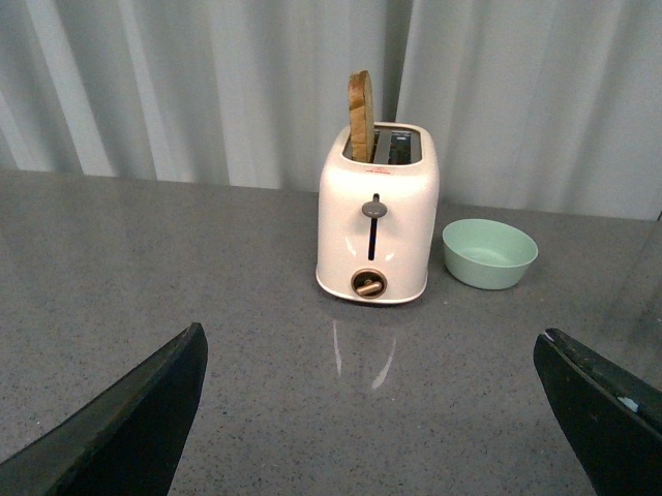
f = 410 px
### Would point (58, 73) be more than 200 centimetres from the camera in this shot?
No.

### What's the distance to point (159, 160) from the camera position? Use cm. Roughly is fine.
78 centimetres.

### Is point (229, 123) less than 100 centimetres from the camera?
Yes.

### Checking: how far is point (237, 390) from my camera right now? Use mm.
379 millimetres.

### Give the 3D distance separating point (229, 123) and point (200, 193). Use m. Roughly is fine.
0.14 metres.

